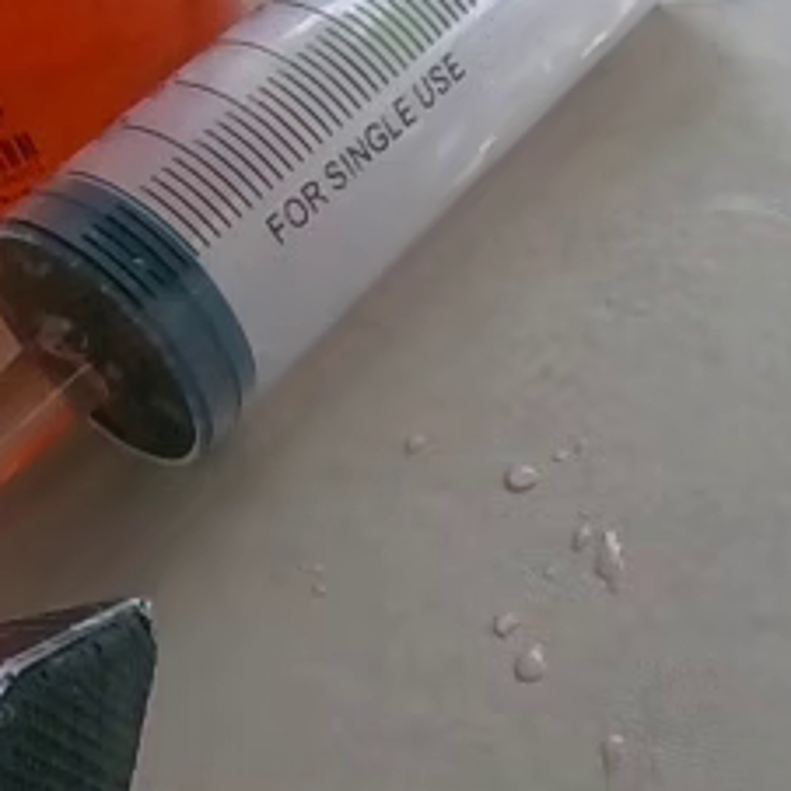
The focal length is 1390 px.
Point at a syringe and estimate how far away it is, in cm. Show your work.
Position in the image: (201, 243)
Endpoints: (213, 43), (393, 257)
Span in pixels = √((393 - 213)² + (257 - 43)²) = 280 px
Real span ≈ 3.9 cm
Distance from the camera = focal length · real span / span in pixels = 1390 · 3.9 / 280 = 19.4 cm
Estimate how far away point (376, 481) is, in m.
0.20
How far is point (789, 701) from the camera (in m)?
0.17
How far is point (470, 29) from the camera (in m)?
0.20
